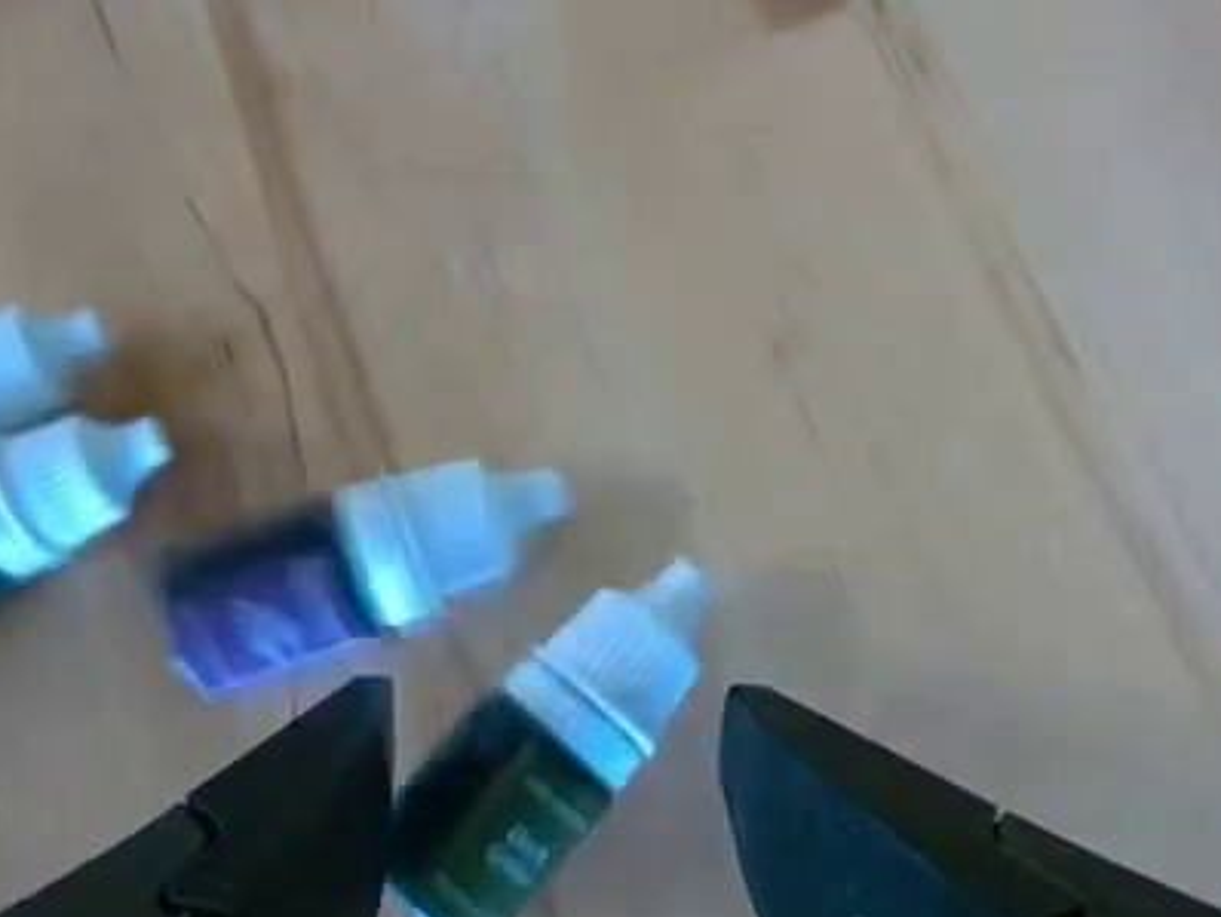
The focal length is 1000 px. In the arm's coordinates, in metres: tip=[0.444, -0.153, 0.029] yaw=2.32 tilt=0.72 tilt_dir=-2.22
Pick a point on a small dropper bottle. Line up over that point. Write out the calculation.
Small dropper bottle: at (535, 762)
Going straight down, the gripper lands at: (576, 733)
Gap right in the picture ≈ -0.004 m
Gap up in the picture ≈ -0.004 m
Picture right, in the arm's axes = (cos(yaw), sin(yaw)) = (cos(2.32), sin(2.32)) = (-0.681, 0.732)
Picture up, in the arm's axes = (-sin(yaw), cos(yaw)) = (-0.732, -0.681)
Move = gap right * picture right + gap up * picture up = -0.004 * (-0.681, 0.732) + (-0.004) * (-0.732, -0.681) = (0.006, 0.000) m
New position = tip + move = (0.444, -0.153) + (0.006, 0.000) = (0.450, -0.153) m
Distance to move = sqrt(0.006^2 + 0.000^2) = 0.006 m
Lined up before the move (within 0.02 m)? 0.006 < 0.02, so yes
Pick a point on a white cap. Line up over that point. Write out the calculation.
White cap: at (440, 519)
Going straight down, the gripper lands at: (576, 733)
Gap right in the picture ≈ -0.014 m
Gap up in the picture ≈ 0.024 m
Picture right, in the arm's axes = (cos(yaw), sin(yaw)) = (cos(2.32), sin(2.32)) = (-0.681, 0.732)
Picture up, in the arm's axes = (-sin(yaw), cos(yaw)) = (-0.732, -0.681)
Move = gap right * picture right + gap up * picture up = -0.014 * (-0.681, 0.732) + 0.024 * (-0.732, -0.681) = (-0.008, -0.027) m
New position = tip + move = (0.444, -0.153) + (-0.008, -0.027) = (0.436, -0.180) m
Distance to move = sqrt((-0.008)^2 + (-0.027)^2) = 0.028 m
Lined up before the move (within 0.02 m)? 0.028 >= 0.02, so no
